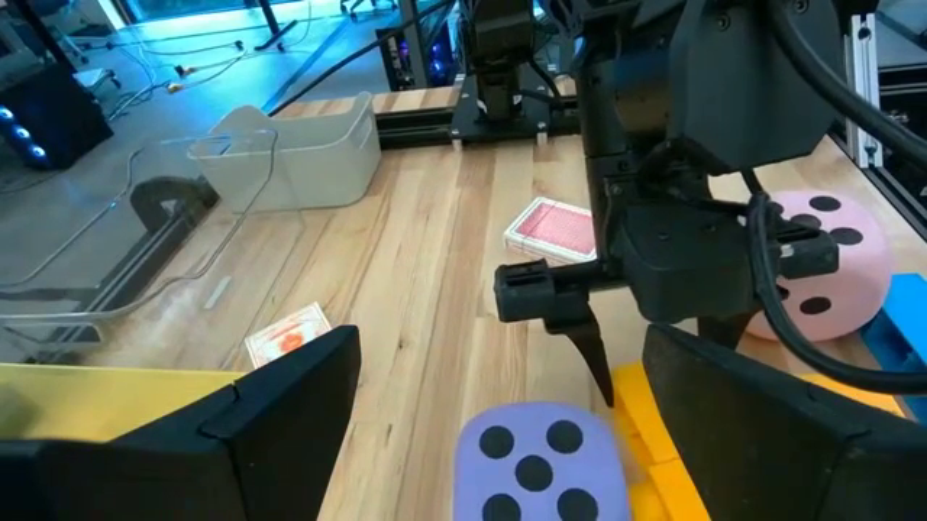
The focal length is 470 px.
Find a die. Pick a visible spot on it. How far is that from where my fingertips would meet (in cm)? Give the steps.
Where the fingertips would meet: at (509, 346), depth ≈ 11.0 cm
Die: at (539, 472), depth ≈ 21.3 cm
Forward = object depth - fingertip depth = 21.3 - 11.0 = 10.3 cm
Right of the fingertips ≈ 2.3 cm
Down from the fingertips ≈ 7.6 cm
Total distance = sqrt(forward^2 + right^2 + down^2) = sqrt(10.3^2 + 2.3^2 + 7.6^2) = 13.0 cm
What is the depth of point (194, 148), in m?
0.539
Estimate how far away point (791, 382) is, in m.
0.076
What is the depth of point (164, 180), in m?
0.560
